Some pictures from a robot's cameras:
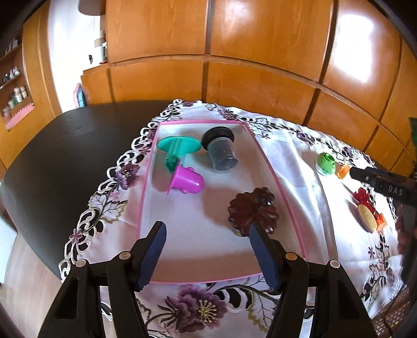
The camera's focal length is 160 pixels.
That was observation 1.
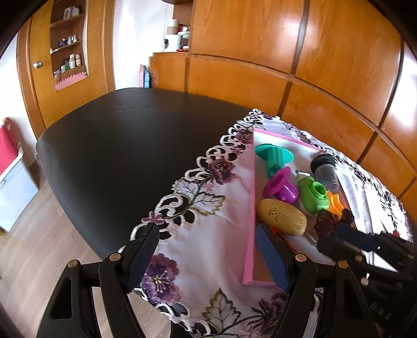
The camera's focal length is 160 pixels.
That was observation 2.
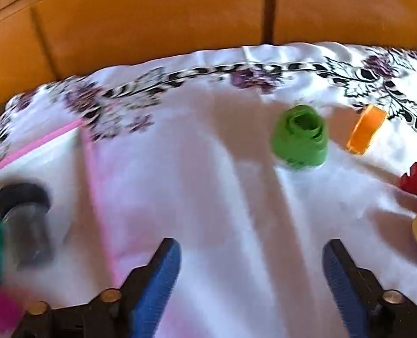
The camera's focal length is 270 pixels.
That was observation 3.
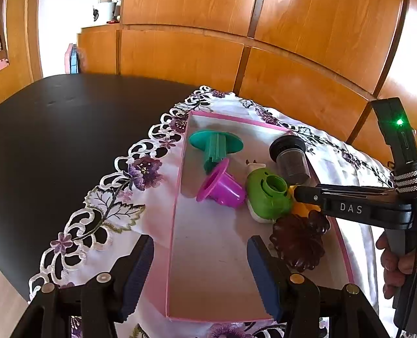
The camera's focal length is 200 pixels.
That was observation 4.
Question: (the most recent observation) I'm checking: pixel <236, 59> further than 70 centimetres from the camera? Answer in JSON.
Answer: {"value": false}

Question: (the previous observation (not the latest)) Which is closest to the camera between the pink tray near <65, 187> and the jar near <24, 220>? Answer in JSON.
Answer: {"value": "jar"}

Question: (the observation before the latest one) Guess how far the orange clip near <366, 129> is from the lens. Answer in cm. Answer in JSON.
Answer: {"value_cm": 23.0}

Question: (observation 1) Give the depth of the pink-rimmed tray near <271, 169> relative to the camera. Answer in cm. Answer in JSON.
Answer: {"value_cm": 23.5}

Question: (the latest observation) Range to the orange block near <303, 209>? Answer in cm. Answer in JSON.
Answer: {"value_cm": 20.2}

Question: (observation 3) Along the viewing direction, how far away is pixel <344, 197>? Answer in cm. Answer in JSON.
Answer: {"value_cm": 20.9}

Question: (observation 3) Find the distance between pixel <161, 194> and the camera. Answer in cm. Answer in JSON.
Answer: {"value_cm": 22.4}

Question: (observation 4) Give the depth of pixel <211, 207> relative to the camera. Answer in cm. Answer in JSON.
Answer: {"value_cm": 22.0}

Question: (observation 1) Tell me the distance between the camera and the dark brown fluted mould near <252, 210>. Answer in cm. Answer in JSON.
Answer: {"value_cm": 17.5}

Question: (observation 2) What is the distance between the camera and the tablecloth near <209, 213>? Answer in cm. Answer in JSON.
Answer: {"value_cm": 20.4}

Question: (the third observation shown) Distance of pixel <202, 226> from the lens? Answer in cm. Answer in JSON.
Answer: {"value_cm": 20.5}

